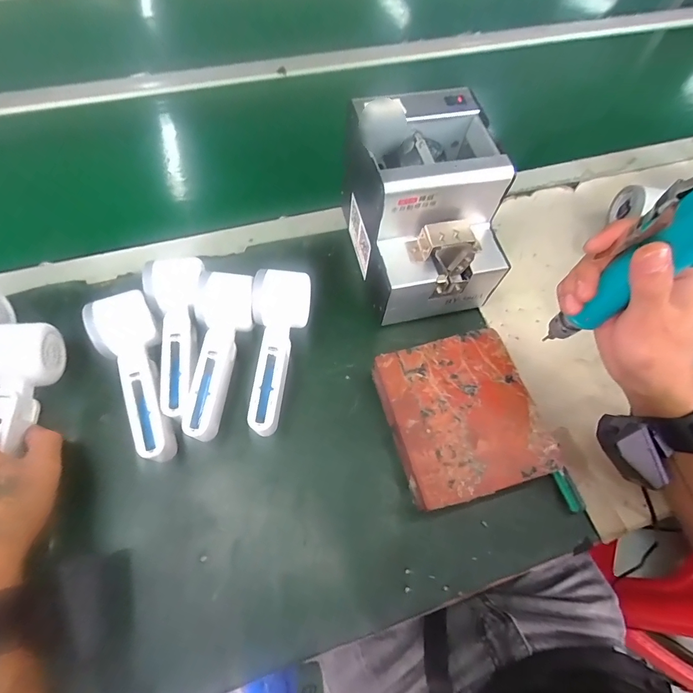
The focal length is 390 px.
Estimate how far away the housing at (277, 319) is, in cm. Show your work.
Opposite edges: (276, 269), (269, 436)
True size ≈ 16.6 cm
Size in the image = √((276 − 269)² + (436 − 269)²) = 167 px
Depth = focal length × true size / size in the image = 390 × 16.6 / 167 = 38.8 cm
